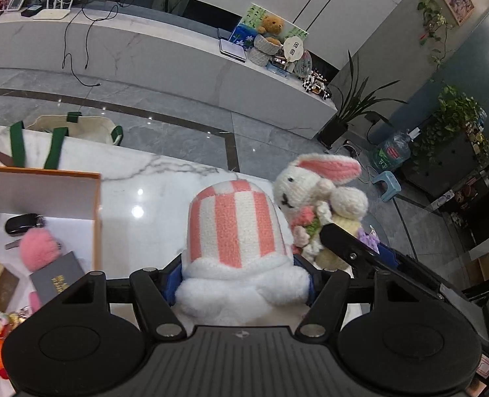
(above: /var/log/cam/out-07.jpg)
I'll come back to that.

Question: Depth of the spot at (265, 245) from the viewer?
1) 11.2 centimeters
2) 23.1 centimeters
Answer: 1

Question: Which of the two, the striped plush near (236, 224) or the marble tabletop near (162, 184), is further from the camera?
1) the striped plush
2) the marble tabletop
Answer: 2

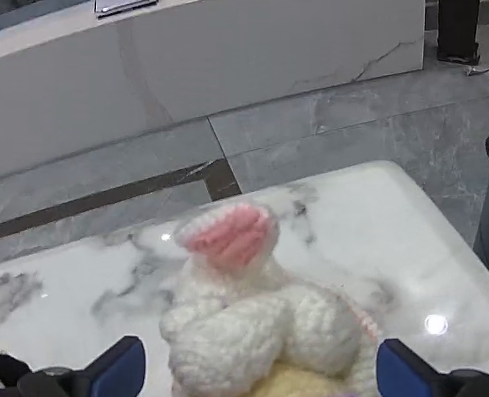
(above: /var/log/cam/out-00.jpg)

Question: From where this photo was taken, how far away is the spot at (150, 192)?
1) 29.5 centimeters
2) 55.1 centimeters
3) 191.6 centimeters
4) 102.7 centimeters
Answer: 4

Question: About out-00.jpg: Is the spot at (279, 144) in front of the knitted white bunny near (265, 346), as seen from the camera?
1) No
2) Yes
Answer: 1

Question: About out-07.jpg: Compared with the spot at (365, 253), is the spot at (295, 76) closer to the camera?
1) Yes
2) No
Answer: 2

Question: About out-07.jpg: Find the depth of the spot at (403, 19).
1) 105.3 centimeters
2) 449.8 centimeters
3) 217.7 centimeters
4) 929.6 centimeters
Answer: 1

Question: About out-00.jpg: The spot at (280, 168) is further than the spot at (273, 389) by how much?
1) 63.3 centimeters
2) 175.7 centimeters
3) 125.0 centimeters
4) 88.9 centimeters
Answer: 4

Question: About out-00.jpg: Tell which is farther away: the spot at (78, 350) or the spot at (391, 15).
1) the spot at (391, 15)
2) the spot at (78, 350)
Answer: 1

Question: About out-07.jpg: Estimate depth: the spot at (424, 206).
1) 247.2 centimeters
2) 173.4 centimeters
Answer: 1

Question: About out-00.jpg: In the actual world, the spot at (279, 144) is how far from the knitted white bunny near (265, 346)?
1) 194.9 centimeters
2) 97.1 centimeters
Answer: 2

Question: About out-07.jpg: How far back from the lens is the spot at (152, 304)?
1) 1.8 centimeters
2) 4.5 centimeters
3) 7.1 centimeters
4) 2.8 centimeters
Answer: 3

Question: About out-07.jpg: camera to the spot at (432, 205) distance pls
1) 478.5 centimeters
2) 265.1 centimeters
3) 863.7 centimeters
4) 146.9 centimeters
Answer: 2

